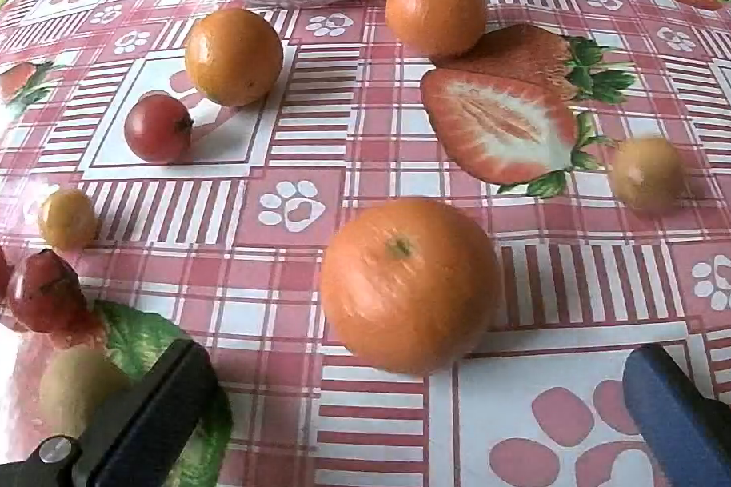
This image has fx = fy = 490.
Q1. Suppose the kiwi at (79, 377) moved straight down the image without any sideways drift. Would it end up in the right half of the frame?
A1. No

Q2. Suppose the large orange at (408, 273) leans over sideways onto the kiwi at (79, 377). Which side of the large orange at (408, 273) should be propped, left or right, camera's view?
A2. Left

